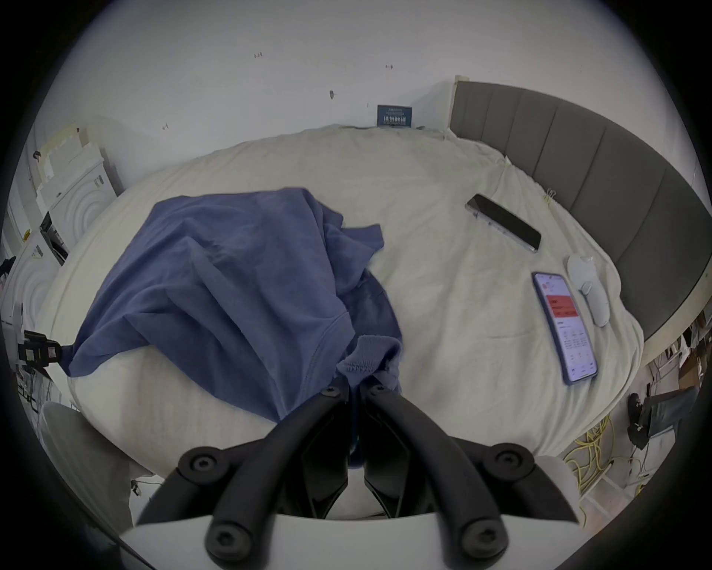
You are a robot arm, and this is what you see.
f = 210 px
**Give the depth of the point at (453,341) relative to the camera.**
18.7 centimeters

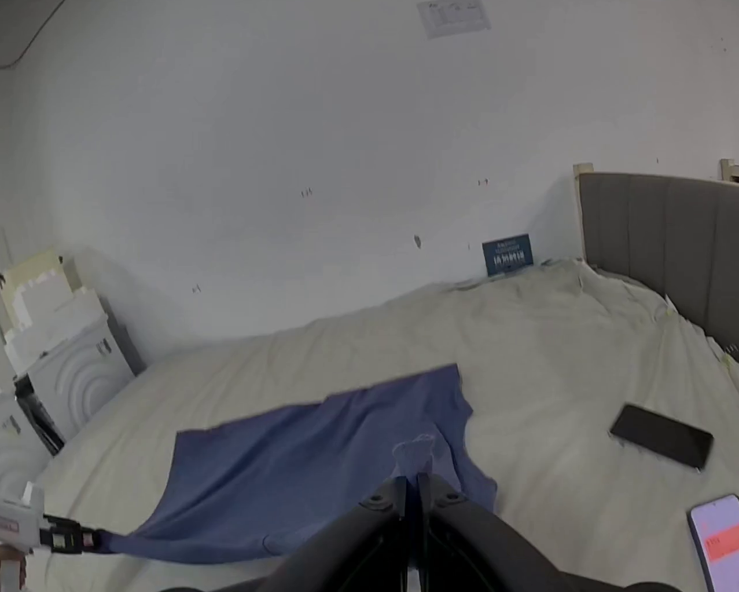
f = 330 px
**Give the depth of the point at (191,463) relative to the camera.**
58.7 centimeters

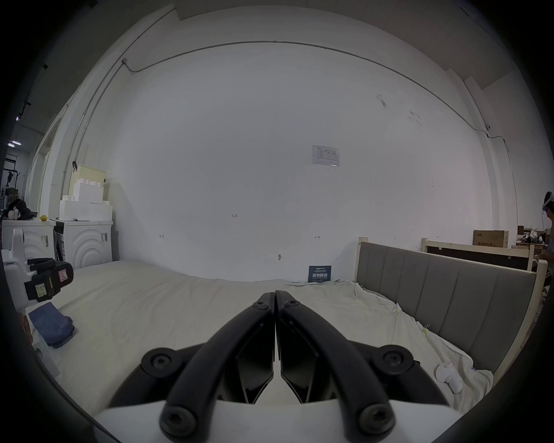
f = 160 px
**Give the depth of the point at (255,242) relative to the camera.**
115.9 centimeters

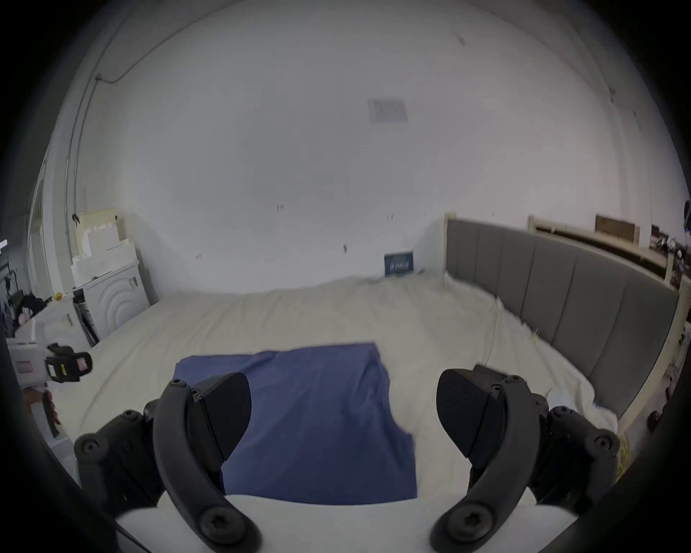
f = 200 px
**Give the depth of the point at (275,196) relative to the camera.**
105.2 centimeters

